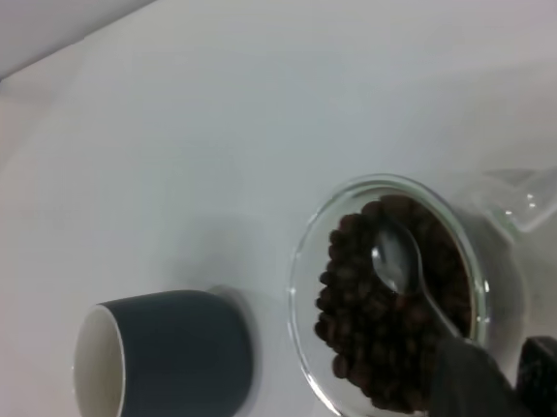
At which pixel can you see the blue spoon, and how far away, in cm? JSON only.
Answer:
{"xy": [402, 262], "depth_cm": 19.9}

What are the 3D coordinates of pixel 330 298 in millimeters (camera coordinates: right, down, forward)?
(20, 35, 226)

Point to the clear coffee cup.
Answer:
(301, 273)

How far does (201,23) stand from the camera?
45.4 cm

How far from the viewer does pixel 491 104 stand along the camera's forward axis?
0.260m

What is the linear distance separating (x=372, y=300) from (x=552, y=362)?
3.94 inches

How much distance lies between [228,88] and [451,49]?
0.183 meters

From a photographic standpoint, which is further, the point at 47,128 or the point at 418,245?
the point at 47,128

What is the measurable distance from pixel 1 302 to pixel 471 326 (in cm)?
80.0

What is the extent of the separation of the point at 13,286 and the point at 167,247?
0.426 metres

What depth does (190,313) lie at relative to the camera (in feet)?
1.169

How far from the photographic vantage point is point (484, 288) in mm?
175

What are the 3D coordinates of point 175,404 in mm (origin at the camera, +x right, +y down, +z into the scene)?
(-59, 113, 336)

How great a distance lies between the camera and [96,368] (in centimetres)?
37.5

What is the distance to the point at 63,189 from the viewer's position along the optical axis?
26.09 inches

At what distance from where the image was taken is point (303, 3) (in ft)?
1.186

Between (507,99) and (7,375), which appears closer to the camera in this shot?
(507,99)

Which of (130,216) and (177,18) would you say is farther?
(130,216)

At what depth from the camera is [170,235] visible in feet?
1.541

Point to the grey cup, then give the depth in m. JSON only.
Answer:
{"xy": [170, 365], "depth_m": 0.332}
